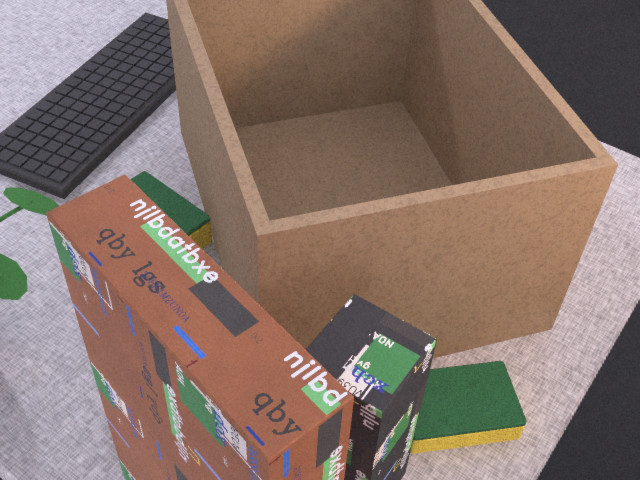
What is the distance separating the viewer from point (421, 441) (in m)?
0.70

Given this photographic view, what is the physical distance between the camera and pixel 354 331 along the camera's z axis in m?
0.56

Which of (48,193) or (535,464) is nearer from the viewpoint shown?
(535,464)

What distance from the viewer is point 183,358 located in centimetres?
39.2

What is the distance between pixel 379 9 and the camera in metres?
0.95

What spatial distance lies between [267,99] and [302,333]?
39.7cm

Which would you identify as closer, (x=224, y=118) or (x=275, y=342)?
(x=275, y=342)

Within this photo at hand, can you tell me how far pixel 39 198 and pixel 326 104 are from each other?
42.9 cm

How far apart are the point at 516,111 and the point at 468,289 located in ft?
0.60

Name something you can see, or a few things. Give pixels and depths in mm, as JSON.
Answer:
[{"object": "keyboard", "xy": [91, 110], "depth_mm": 1000}]

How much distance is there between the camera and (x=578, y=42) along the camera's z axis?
2.84m

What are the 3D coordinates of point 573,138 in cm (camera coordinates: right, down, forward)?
(21.5, -8.6, 68.6)

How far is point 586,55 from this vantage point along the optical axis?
2.79 meters

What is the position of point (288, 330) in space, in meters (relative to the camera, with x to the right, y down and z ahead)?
(-0.026, 0.076, 0.679)

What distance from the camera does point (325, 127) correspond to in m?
1.02

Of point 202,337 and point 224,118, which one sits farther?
point 224,118

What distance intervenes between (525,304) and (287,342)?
0.42m

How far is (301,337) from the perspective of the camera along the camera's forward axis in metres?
0.69
